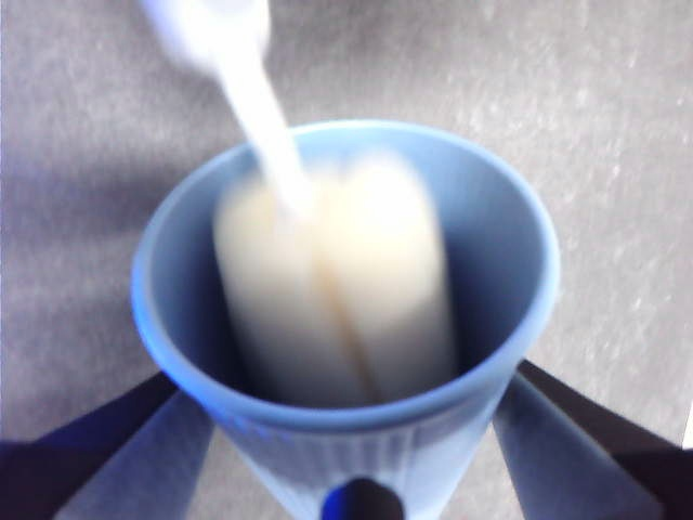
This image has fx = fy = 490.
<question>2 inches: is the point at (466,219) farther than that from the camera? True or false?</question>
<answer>true</answer>
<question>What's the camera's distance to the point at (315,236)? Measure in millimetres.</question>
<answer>The point at (315,236) sits 102 millimetres from the camera.</answer>
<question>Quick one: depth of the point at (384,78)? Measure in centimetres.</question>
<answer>From the lens, the point at (384,78) is about 19.1 centimetres away.</answer>
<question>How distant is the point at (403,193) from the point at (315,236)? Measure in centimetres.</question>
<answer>Measured in 3D, the distance from the point at (315,236) to the point at (403,193) is 2.4 centimetres.</answer>
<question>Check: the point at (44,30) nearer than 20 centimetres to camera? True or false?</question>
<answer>true</answer>
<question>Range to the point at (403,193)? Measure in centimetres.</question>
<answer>The z-distance from the camera to the point at (403,193) is 11.2 centimetres.</answer>
